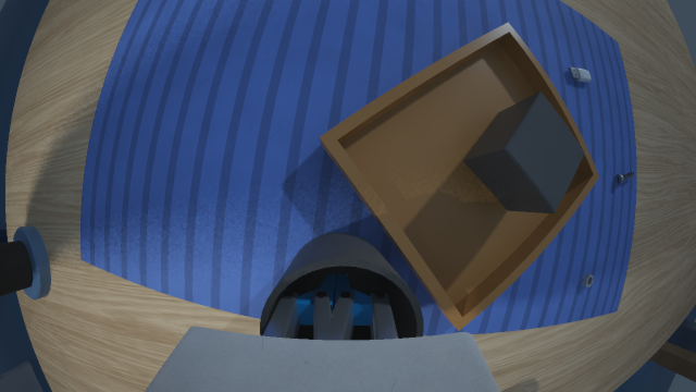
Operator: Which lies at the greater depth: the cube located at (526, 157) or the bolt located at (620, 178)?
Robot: bolt
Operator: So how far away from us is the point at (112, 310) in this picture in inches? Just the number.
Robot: 6.7
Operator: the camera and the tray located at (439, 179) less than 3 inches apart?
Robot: no
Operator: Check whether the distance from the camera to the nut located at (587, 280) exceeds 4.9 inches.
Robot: yes
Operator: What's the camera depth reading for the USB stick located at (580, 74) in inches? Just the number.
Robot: 7.4
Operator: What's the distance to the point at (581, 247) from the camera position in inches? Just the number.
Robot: 7.6
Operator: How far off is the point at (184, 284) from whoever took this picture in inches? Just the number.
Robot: 6.9
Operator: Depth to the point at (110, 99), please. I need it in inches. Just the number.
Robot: 6.7
